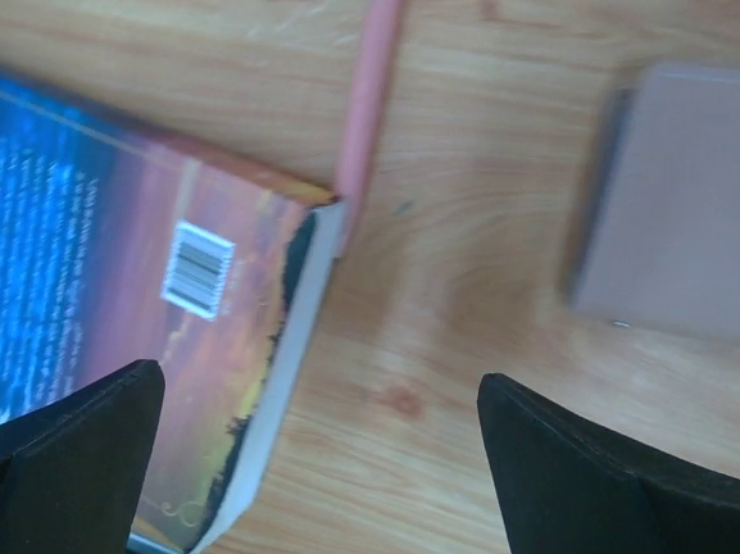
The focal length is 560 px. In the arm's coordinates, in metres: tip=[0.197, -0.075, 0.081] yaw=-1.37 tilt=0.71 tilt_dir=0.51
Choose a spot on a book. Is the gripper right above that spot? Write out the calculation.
Book: at (73, 244)
Where the gripper would land: (367, 326)
Gap right in the picture ≈ -0.110 m
Gap up in the picture ≈ 0.031 m
Picture right, in the arm's axes = (cos(yaw), sin(yaw)) = (cos(-1.37), sin(-1.37)) = (0.199, -0.980)
Picture up, in the arm's axes = (-sin(yaw), cos(yaw)) = (0.980, 0.199)
Move = gap right × picture right + gap up × picture up = -0.110 × (0.199, -0.980) + 0.031 × (0.980, 0.199) = (0.008, 0.114) m
New position = tip + move = (0.197, -0.075) + (0.008, 0.114) = (0.205, 0.039) m
Length of the move = √(0.008² + 0.114²) = 0.114 m
Lined up (within 0.02 m)? 0.114 ≥ 0.02, so no
